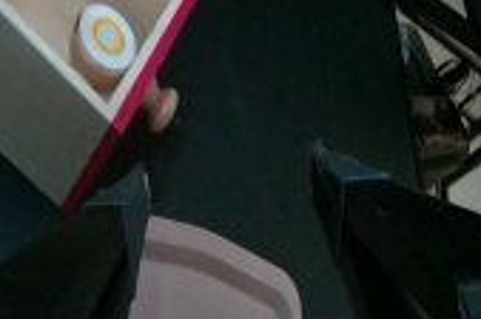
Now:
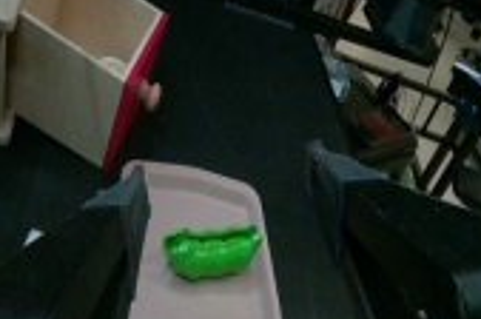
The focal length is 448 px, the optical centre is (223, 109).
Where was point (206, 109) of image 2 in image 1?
[240, 112]
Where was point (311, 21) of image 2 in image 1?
out of view
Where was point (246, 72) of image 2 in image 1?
[303, 54]
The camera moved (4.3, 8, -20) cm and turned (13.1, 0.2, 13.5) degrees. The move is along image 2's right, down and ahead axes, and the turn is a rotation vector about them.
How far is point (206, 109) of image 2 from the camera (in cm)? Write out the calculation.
Same point in image 1: (240, 112)
Lens distortion: small
Without the rotation = (240, 112) rotated by (-13.1, -0.2, -13.5) degrees = (251, 211)
Disparity in y = 211 − 109 = 102 px
Pixels from centre = 211 − 109 = 102 px
Depth = (focal length × move down − pixels from centre × move ahead) / disparity = (448 × 8 − 102 × (-20)) / 102 = (3584 − (-2040)) / 102 = 5624 / 102 = 55.1 cm
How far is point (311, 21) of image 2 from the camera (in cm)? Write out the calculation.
Same point in image 1: out of view, so can't triangulate
Depth by eye ≈ 78.3 cm
